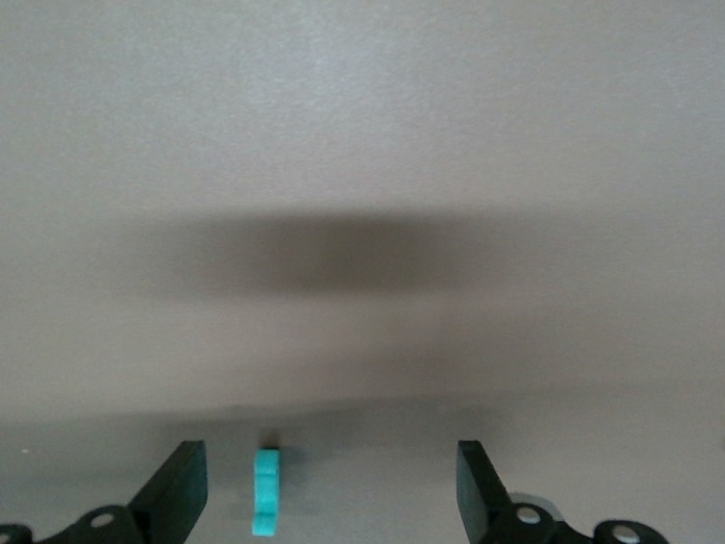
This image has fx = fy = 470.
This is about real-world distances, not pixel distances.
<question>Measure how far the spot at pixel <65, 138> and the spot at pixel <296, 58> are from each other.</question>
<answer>81 millimetres</answer>
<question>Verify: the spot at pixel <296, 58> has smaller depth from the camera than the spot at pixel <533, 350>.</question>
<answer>yes</answer>
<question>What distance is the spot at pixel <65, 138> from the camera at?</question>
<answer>153 millimetres</answer>
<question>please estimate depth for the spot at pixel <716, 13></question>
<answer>156 millimetres</answer>
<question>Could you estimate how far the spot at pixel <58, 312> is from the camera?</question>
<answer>167 millimetres</answer>
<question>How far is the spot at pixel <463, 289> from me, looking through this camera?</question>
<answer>173 millimetres</answer>
